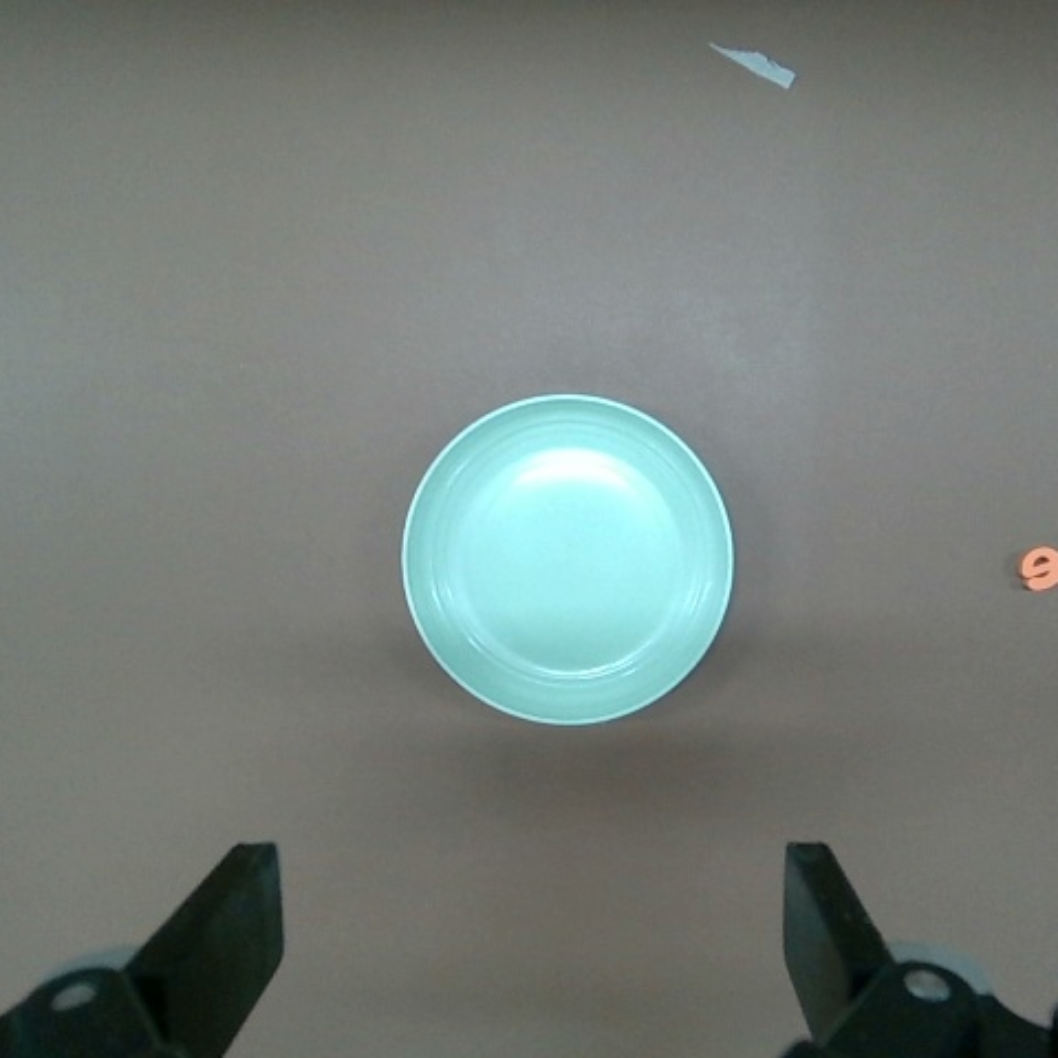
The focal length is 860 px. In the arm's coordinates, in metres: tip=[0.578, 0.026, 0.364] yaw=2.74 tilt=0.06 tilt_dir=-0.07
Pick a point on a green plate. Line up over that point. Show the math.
Green plate: pixel (569, 545)
Going straight down, the gripper lands at: (604, 575)
Gap right in the picture ~ -0.021 m
Gap up in the picture ~ 0.019 m
Picture right, in the arm's axes = (cos(yaw), sin(yaw)) = (cos(2.74), sin(2.74)) = (-0.920, 0.391)
Picture up, in the arm's axes = (-sin(yaw), cos(yaw)) = (-0.391, -0.920)
Move = gap right * picture right + gap up * picture up = -0.021 * (-0.920, 0.391) + 0.019 * (-0.391, -0.920) = (0.012, -0.026) m
Goal = tip + move = (0.578, 0.026) + (0.012, -0.026) = (0.590, 0.000) m
Distance to move = sqrt(0.012**2 + (-0.026)**2) = 0.029 m
Lined up already (within 0.02 m)? 0.029 >= 0.02, so no
